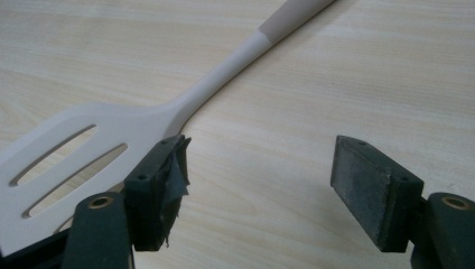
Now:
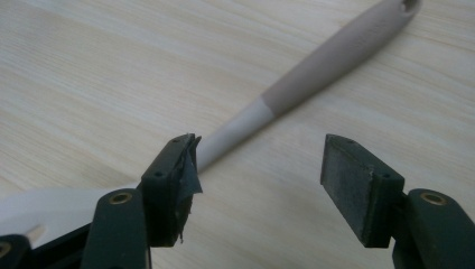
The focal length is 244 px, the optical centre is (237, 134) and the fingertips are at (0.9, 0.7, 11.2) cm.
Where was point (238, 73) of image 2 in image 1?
[240, 23]
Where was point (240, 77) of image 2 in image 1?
[242, 26]
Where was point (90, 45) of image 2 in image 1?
[126, 31]
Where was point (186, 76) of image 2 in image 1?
[199, 35]
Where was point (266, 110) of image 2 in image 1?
[264, 40]
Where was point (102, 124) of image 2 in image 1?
[136, 79]
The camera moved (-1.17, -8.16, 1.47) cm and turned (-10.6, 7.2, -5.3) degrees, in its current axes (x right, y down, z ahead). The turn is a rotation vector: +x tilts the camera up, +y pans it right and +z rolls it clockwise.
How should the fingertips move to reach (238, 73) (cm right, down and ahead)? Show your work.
In image 1: (240, 23)
Lens distortion: small
Corrected for the turn = (240, 23) rotated by (10.6, -7.2, 5.3) degrees = (222, -38)
Shift in y = -38 − 73 = -111 px
Pixels from centre = -38 − 134 = -172 px
Depth = (focal length × move down − pixels from centre × move ahead) / shift = (244 × (-8.16) − (-172) × 1.47) / (-111) = (-1991.04 − (-252.84)) / (-111) = -1738.2 / (-111) = 15.7 cm
Right of the camera = (x − centre x) × depth / focal length = (238 − 237) × 15.7 / 244 = 0.1 cm
Down from the camera = (y − centre y) × depth / focal length = (73 − 134) × 15.7 / 244 = -3.9 cm
Offset = (right, down, depth) − fingertips = (0.1, -3.9, 15.7) − (0.9, 0.7, 11.2) = (-0.8, -4.6, 4.5) cm
Between the fingers? no
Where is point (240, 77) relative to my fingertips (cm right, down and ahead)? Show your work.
In image 1: (242, 26)
Lens distortion: small
Corrected for the turn = (242, 26) rotated by (10.6, -7.2, 5.3) degrees = (223, -34)
Shift in y = -34 − 77 = -111 px
Pixels from centre = -34 − 134 = -168 px
Depth = (focal length × move down − pixels from centre × move ahead) / shift = (244 × (-8.16) − (-168) × 1.47) / (-111) = (-1991.04 − (-246.96)) / (-111) = -1744.08 / (-111) = 15.7 cm
Right of the camera = (x − centre x) × depth / focal length = (240 − 237) × 15.7 / 244 = 0.2 cm
Down from the camera = (y − centre y) × depth / focal length = (77 − 134) × 15.7 / 244 = -3.7 cm
Offset = (right, down, depth) − fingertips = (0.2, -3.7, 15.7) − (0.9, 0.7, 11.2) = (-0.7, -4.4, 4.5) cm
Between the fingers? no
